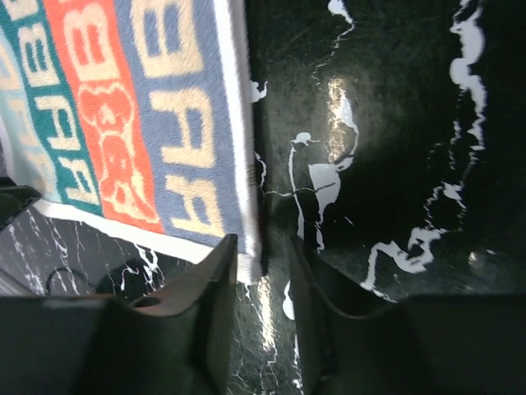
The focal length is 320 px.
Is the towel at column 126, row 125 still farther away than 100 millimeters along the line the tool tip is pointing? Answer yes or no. no
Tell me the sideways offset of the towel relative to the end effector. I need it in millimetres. left: 76
